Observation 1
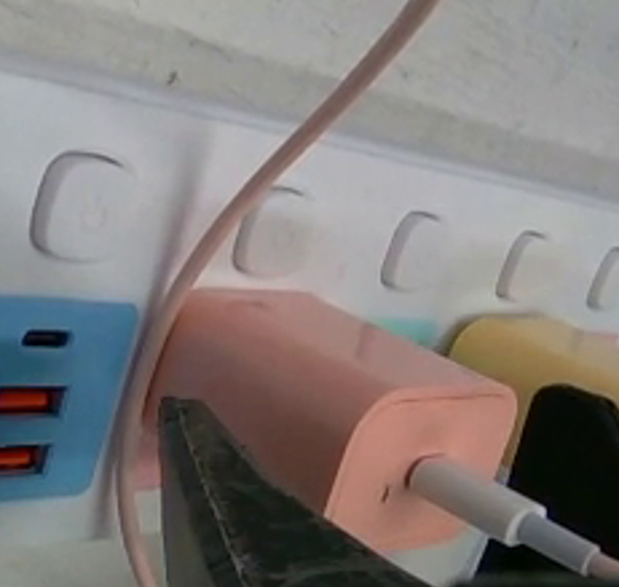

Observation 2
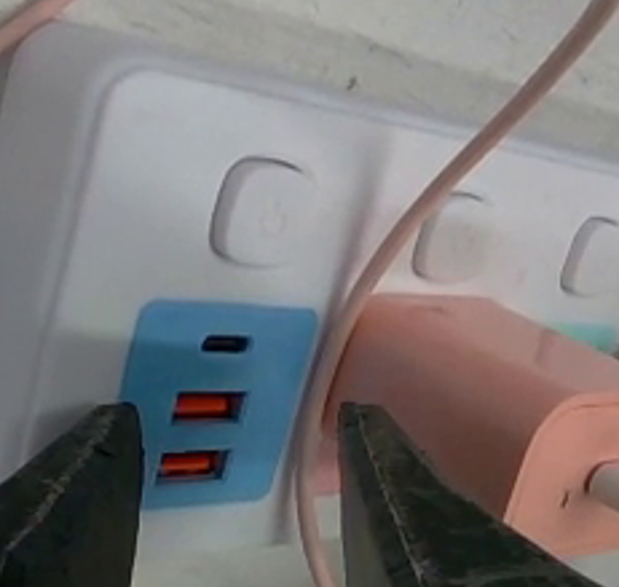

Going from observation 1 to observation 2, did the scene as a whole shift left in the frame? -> no
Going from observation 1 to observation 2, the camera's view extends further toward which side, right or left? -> left
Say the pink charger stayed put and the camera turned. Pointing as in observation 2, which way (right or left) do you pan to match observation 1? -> right
